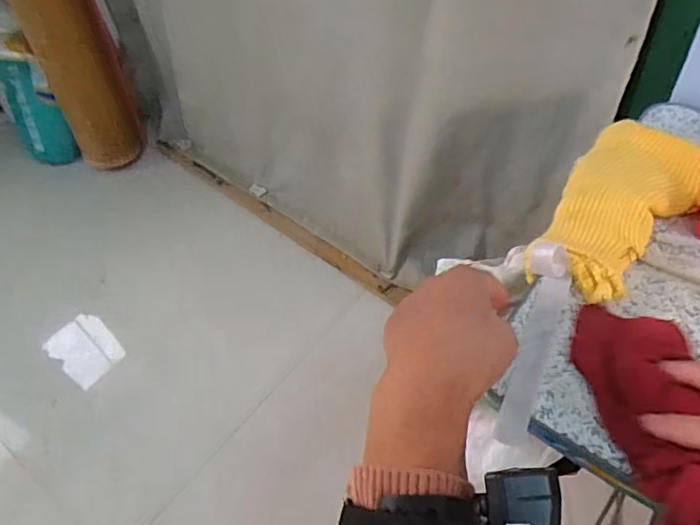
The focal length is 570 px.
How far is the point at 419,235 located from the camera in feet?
3.053

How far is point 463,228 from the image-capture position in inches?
35.86

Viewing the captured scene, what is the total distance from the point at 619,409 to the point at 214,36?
89.7 centimetres

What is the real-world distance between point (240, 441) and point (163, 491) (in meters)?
0.213

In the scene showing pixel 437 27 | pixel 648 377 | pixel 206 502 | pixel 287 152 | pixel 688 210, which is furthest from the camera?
pixel 287 152

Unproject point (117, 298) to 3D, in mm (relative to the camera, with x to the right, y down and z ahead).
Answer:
(-430, 66, 1071)

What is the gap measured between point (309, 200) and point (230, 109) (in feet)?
0.764

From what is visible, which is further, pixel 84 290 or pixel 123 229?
pixel 123 229

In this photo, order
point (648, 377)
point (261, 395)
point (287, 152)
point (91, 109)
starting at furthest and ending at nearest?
point (91, 109) → point (287, 152) → point (261, 395) → point (648, 377)

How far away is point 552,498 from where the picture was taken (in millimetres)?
258

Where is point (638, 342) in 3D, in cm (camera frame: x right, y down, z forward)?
(19.5, 5.4, 37.4)

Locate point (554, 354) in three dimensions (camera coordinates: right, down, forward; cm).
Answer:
(14.7, 6.6, 39.9)

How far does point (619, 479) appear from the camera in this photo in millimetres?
349

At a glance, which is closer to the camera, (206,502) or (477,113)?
(477,113)

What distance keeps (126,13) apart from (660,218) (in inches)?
47.84

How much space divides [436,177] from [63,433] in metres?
0.732

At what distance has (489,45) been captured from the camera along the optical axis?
64.5 cm

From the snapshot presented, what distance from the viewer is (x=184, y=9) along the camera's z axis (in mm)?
997

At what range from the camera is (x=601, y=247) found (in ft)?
1.462

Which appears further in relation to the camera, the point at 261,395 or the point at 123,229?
the point at 123,229

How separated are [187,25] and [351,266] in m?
0.521

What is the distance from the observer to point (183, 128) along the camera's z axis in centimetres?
129.3

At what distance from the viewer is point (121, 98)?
1.258 meters
